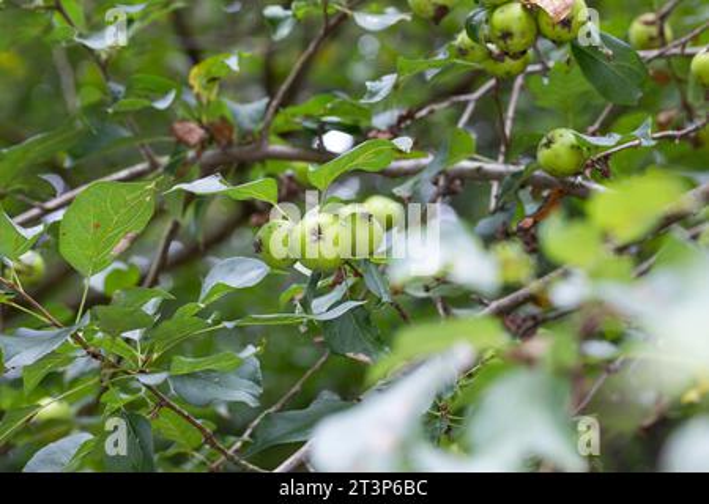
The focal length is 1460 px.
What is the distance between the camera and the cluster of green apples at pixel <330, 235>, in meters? 0.777 meters.
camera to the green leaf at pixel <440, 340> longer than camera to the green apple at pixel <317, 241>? No.
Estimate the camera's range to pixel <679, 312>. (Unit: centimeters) 49.6 centimeters.
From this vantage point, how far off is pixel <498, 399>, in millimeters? 507 millimeters.
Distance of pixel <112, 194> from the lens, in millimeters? 778 millimeters.
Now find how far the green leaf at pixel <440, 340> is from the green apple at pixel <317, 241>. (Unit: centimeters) 26.9 centimeters.
